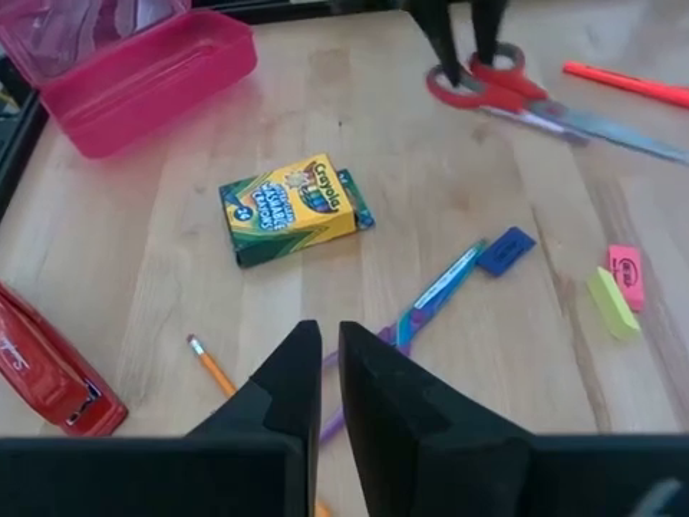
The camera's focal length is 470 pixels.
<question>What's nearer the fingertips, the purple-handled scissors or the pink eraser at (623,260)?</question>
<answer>The purple-handled scissors.</answer>
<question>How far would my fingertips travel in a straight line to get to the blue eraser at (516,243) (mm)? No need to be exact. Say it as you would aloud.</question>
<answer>Two hundred eighty-seven millimetres.</answer>
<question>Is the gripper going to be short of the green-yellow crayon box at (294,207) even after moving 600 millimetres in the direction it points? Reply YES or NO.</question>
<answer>NO.</answer>
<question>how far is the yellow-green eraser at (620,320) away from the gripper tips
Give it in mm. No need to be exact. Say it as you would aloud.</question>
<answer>Two hundred seventy-seven millimetres.</answer>
